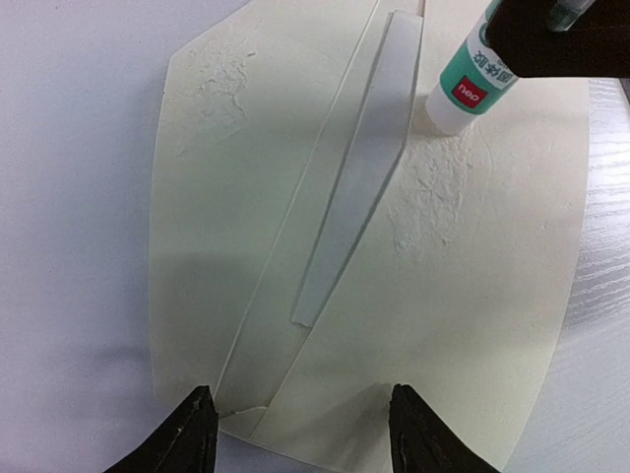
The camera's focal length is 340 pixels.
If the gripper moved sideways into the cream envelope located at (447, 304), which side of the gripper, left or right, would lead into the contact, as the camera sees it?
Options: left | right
right
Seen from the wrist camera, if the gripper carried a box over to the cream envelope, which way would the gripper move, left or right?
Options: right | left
right
